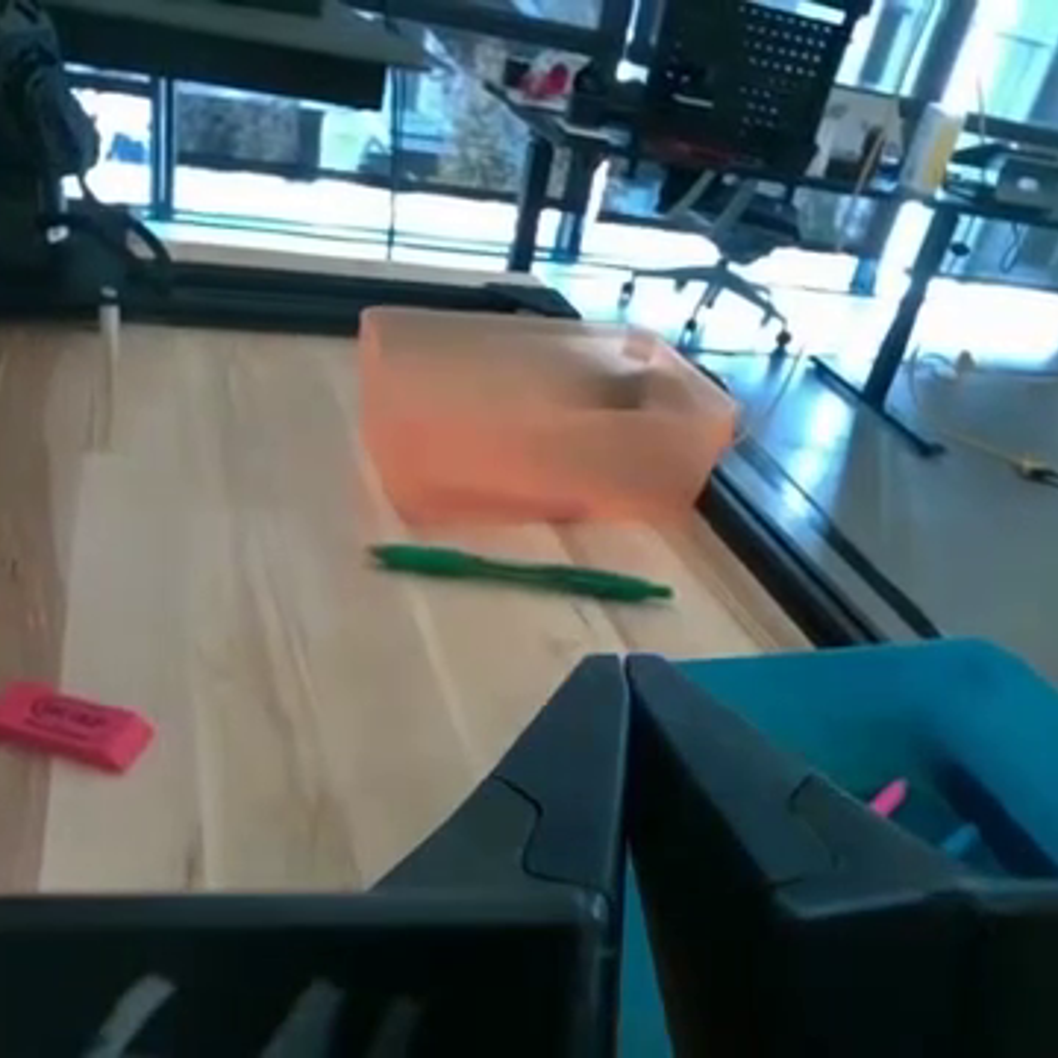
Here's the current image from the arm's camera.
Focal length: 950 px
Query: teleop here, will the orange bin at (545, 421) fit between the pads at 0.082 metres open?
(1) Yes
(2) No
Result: (2)
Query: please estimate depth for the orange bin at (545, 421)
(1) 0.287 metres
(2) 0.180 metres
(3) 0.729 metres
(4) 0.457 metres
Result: (4)
